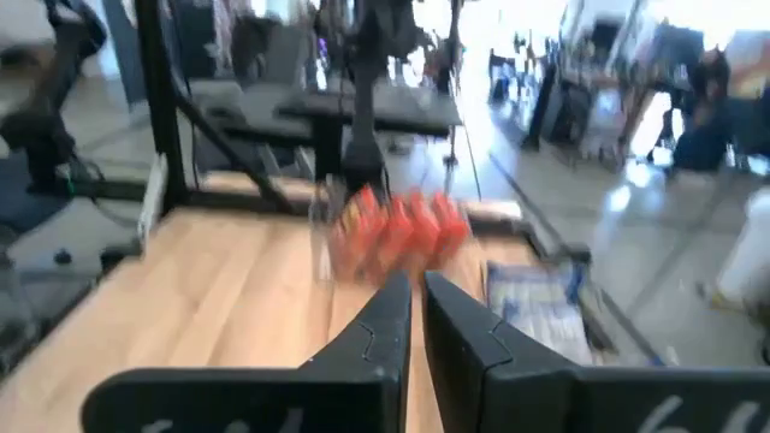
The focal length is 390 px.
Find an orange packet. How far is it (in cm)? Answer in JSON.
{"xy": [452, 224], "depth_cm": 62.0}
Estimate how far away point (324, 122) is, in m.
1.108
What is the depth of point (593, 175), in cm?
382.6
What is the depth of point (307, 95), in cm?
125.1
